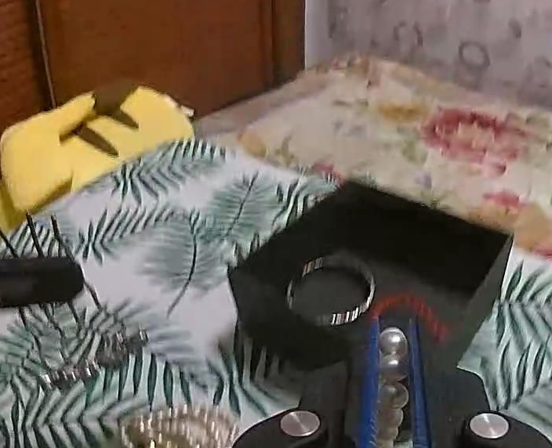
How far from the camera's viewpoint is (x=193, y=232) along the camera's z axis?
1.351 ft

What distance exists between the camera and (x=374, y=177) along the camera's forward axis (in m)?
0.987

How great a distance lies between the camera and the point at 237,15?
50.29 inches

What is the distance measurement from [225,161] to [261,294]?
26.5 cm

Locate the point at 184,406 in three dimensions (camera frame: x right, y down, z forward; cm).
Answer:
(-5.8, 10.7, 27.1)

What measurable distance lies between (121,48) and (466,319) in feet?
3.322

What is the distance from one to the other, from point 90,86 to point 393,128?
2.440ft

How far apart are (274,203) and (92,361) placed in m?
0.212

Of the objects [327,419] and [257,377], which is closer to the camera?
[327,419]

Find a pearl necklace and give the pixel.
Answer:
(391, 364)

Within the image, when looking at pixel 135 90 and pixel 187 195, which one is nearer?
pixel 187 195

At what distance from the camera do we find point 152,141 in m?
0.785

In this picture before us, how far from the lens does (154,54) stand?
43.51 inches

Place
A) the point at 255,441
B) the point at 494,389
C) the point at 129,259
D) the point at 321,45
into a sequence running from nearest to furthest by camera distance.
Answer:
the point at 255,441, the point at 494,389, the point at 129,259, the point at 321,45

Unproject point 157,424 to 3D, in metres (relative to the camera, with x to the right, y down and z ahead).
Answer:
(-0.073, 0.113, 0.257)

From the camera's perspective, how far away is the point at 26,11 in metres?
0.820

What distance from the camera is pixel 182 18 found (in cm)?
112.8

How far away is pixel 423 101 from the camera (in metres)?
1.297
